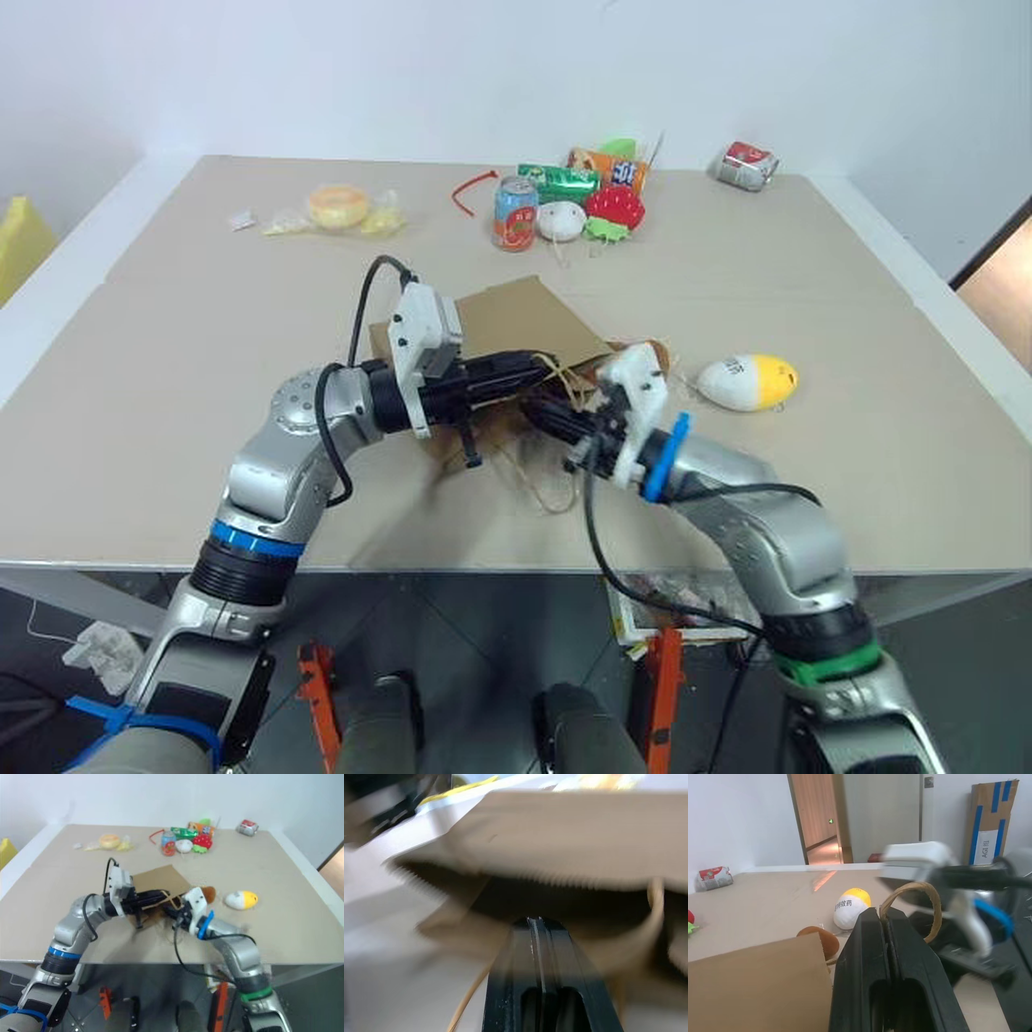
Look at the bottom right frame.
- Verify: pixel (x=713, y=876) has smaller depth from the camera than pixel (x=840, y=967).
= no
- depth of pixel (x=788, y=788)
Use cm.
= 107
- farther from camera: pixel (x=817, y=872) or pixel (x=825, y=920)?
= pixel (x=817, y=872)
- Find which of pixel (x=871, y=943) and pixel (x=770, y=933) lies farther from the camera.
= pixel (x=770, y=933)
